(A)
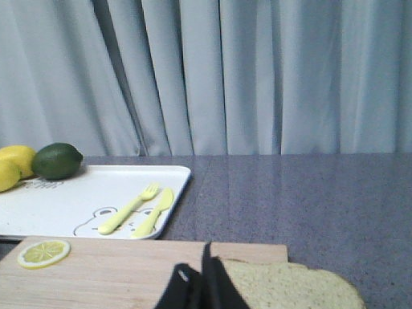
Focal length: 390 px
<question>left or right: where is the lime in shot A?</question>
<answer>left</answer>
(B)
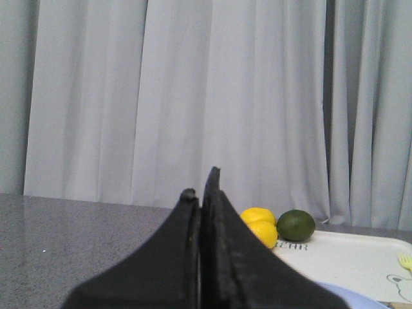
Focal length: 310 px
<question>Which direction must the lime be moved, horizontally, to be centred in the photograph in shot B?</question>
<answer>left</answer>
